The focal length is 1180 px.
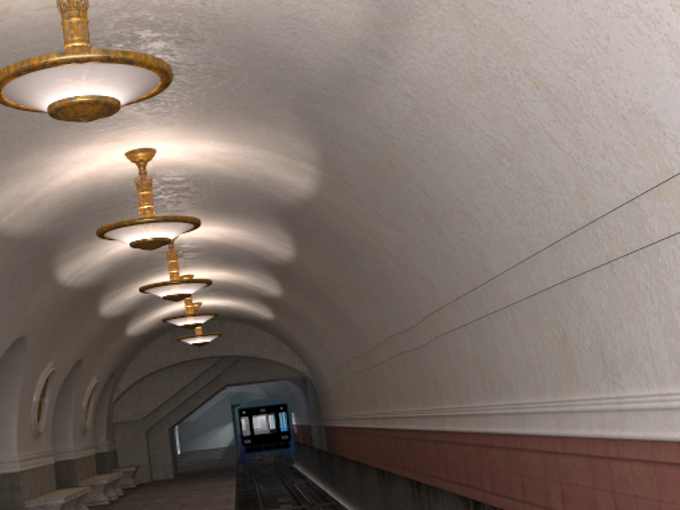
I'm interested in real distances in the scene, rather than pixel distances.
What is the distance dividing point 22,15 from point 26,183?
385 cm

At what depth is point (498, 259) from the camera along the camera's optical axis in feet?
28.6

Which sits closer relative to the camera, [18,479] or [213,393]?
[18,479]

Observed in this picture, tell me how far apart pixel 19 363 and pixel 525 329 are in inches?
404

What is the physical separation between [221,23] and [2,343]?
8521 millimetres

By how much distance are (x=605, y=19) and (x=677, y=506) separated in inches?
104

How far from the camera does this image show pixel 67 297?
17049mm

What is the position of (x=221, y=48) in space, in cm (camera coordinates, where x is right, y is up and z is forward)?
(-83, 143, 831)

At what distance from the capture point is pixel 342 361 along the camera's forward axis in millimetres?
21803

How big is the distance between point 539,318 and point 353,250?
17.1ft

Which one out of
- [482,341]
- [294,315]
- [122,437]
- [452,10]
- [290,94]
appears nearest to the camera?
[452,10]

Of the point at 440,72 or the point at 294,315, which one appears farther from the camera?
the point at 294,315

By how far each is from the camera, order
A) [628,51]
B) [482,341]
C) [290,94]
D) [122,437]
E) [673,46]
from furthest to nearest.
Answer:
[122,437]
[482,341]
[290,94]
[628,51]
[673,46]

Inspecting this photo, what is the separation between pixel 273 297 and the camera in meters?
22.2

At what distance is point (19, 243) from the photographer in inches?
499

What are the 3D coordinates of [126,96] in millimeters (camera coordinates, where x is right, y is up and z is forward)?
(-1166, 861, 6469)

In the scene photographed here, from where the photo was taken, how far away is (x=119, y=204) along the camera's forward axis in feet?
44.5

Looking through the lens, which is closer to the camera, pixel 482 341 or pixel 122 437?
pixel 482 341

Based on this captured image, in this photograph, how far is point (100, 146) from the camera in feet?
35.6

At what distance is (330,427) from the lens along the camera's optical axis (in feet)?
95.1

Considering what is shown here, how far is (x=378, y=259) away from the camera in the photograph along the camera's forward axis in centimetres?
1270

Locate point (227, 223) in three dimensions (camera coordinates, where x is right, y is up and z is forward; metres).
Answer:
(-1.47, 0.41, 15.48)

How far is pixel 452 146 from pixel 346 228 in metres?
4.75
